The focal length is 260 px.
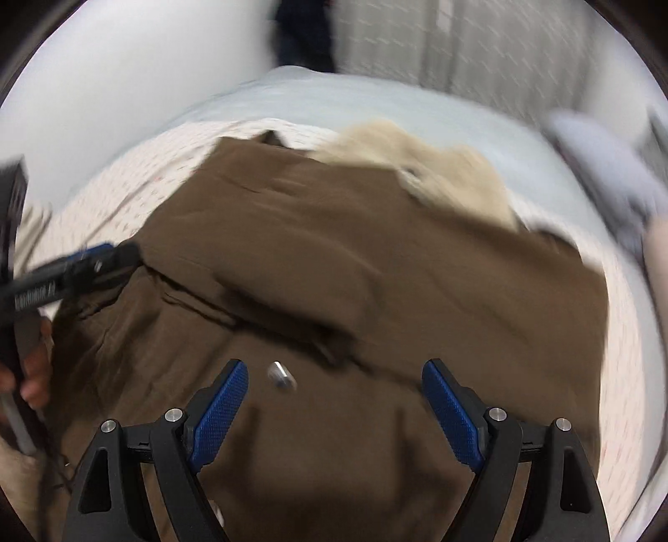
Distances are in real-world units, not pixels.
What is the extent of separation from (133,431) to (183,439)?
0.022m

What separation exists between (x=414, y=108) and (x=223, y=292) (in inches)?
34.12

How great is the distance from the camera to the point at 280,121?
54.1 cm

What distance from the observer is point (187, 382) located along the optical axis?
17.9cm

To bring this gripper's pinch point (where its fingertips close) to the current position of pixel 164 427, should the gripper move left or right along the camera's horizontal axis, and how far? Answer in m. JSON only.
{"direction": "left", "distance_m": 0.058}

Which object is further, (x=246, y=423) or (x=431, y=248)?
(x=431, y=248)

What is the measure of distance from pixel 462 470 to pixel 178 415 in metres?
0.172

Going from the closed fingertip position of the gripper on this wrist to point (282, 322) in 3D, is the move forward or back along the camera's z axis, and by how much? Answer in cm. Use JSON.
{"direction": "forward", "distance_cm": 6.2}

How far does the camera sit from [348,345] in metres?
0.182

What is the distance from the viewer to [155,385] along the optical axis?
174 millimetres

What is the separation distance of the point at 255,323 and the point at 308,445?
102 mm

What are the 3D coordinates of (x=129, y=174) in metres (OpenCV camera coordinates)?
(-0.473, -0.269, 0.405)

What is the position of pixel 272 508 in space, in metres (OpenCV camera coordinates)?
(-0.044, 0.150, 0.128)

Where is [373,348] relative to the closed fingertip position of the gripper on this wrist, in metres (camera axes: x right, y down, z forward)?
(0.025, 0.004, 0.053)

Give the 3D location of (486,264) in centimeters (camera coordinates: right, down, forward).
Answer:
(14.9, -2.7, 22.6)

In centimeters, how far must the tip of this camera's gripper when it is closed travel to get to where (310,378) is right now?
5.6

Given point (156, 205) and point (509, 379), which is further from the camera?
point (156, 205)

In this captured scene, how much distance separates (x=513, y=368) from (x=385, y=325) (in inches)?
4.57

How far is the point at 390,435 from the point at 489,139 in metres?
0.829

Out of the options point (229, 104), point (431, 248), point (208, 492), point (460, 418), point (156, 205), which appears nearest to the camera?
point (460, 418)

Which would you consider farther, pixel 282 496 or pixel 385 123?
pixel 385 123

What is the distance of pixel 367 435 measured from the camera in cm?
15.3

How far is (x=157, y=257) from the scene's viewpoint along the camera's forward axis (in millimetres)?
215

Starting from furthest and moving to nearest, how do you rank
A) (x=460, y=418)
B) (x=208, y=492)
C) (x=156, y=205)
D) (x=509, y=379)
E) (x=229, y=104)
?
1. (x=229, y=104)
2. (x=156, y=205)
3. (x=509, y=379)
4. (x=208, y=492)
5. (x=460, y=418)

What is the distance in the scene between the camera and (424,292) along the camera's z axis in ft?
0.691

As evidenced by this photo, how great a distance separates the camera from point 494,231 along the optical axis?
0.237 meters

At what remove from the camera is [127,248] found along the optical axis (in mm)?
223
